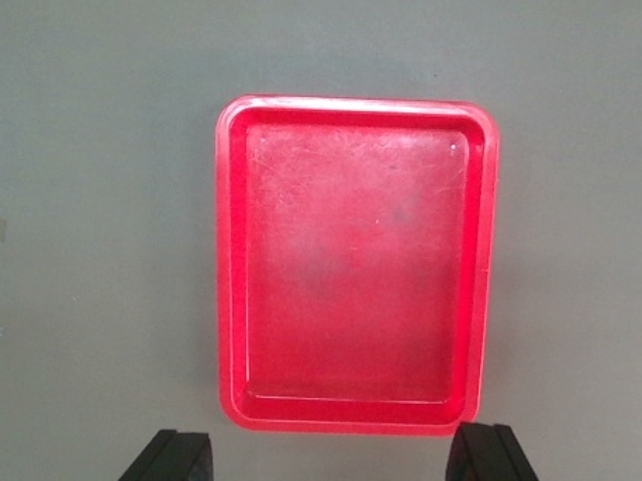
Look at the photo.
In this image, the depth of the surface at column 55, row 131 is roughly 56.6cm.
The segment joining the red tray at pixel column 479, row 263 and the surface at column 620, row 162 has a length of 17.4cm.
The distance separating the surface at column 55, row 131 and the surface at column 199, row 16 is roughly 18.3cm.
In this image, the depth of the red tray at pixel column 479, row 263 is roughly 51.7cm.
